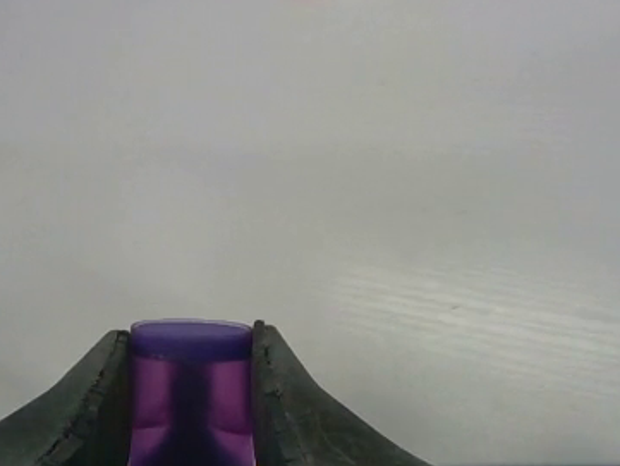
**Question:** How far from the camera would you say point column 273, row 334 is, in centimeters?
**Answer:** 14 cm

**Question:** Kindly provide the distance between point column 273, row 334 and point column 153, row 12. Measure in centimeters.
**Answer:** 39 cm

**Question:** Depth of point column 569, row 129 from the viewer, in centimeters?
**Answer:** 30 cm

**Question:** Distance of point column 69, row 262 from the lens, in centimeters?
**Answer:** 46 cm

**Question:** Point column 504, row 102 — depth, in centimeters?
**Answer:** 32 cm

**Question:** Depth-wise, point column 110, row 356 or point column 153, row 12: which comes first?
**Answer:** point column 110, row 356

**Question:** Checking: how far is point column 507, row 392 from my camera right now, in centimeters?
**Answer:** 29 cm

